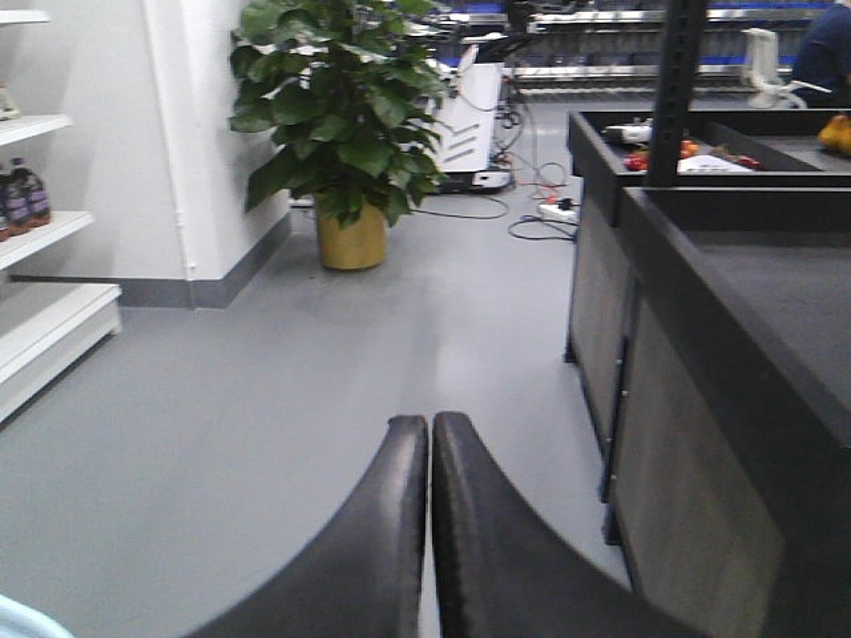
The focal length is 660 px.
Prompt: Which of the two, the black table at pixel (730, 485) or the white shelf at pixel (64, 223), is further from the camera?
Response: The white shelf

